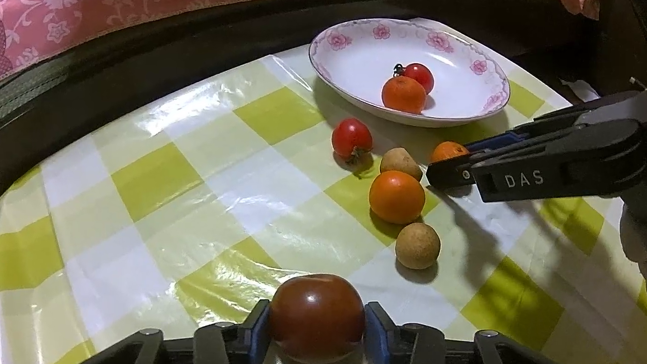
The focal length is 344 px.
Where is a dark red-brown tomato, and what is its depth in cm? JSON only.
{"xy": [316, 316], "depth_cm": 12.5}
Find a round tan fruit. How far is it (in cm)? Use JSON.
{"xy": [416, 245], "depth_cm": 17.8}
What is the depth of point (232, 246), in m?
0.195
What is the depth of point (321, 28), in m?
0.332
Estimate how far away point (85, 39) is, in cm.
20.8
